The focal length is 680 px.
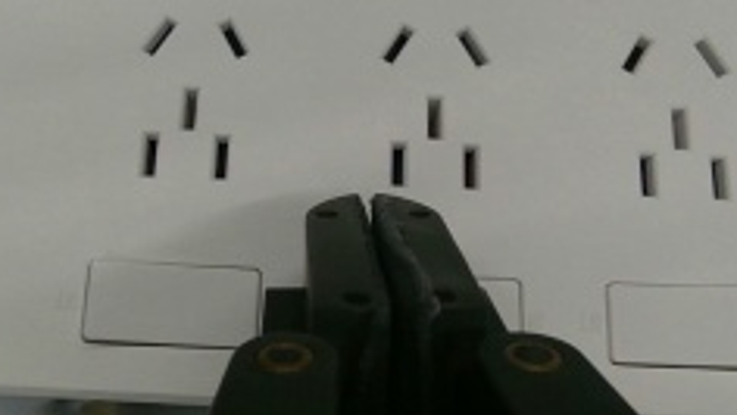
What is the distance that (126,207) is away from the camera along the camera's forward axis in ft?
0.380

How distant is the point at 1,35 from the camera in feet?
0.405

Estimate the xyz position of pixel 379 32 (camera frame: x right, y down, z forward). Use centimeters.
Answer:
(0.2, -3.2, 12.8)

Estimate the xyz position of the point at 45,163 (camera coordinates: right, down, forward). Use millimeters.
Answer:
(-57, -8, 117)

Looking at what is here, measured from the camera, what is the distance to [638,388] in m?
0.113

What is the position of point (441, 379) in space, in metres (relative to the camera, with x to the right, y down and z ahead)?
(0.008, 0.020, 0.078)

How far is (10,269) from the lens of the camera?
11.2 centimetres

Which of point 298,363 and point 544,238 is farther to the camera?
point 544,238

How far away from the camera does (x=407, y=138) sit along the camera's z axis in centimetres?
12.2

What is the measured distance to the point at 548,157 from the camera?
12.3 cm

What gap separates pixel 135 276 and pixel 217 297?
14 mm

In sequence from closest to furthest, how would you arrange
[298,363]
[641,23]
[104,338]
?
1. [298,363]
2. [104,338]
3. [641,23]

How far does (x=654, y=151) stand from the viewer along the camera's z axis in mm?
124

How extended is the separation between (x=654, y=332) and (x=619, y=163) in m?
0.030

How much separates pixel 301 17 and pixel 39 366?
0.077 m

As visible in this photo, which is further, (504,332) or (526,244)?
(526,244)

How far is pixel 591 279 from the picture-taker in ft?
0.384

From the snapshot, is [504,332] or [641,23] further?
[641,23]

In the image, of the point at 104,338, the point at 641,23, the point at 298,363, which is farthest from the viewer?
the point at 641,23

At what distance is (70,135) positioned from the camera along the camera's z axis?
119mm

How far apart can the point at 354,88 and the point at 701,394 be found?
78 mm
